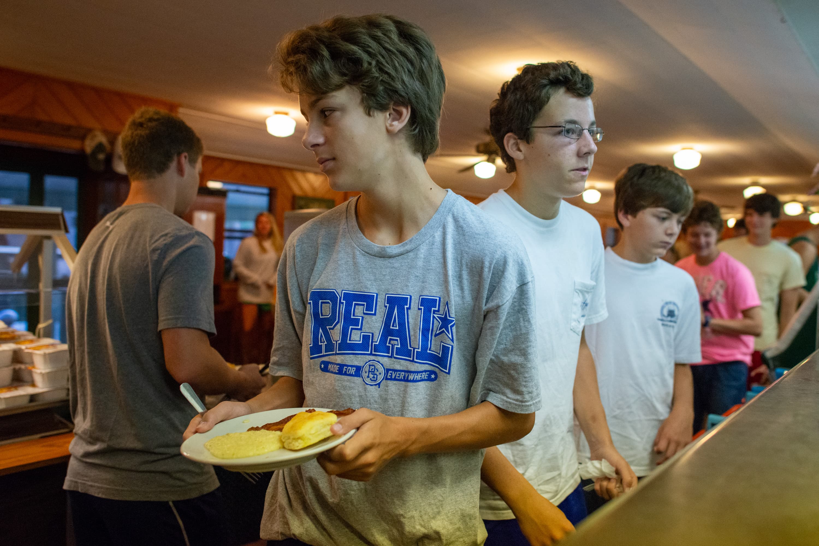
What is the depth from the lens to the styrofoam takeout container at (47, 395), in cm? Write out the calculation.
Opposite edges: (30, 398), (68, 392)
True size across the line of sight ≈ 15.3 cm
Apparent size = √((68 - 30)² + (398 - 392)²) = 38 px
Focal length ≈ 560 px
Distance from the camera = focal length · true size / apparent size = 560 · 15.3 / 38 = 225.5 cm
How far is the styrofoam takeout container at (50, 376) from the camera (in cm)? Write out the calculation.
Opposite edges: (32, 378), (68, 377)
True size across the line of sight ≈ 14.1 cm
Apparent size = √((68 - 32)² + (378 - 377)²) = 36 px
Distance from the camera = focal length · true size / apparent size = 560 · 14.1 / 36 = 219.3 cm
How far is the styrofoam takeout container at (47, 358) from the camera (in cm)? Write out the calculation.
Opposite edges: (32, 359), (68, 354)
True size across the line of sight ≈ 14.4 cm
Apparent size = √((68 - 32)² + (359 - 354)²) = 36 px
Distance from the camera = focal length · true size / apparent size = 560 · 14.4 / 36 = 224.0 cm
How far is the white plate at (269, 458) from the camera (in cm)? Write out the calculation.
Opposite edges: (193, 460), (354, 429)
True size across the line of sight ≈ 23.8 cm
Apparent size = √((354 - 193)² + (460 - 429)²) = 164 px
Distance from the camera = focal length · true size / apparent size = 560 · 23.8 / 164 = 81.3 cm
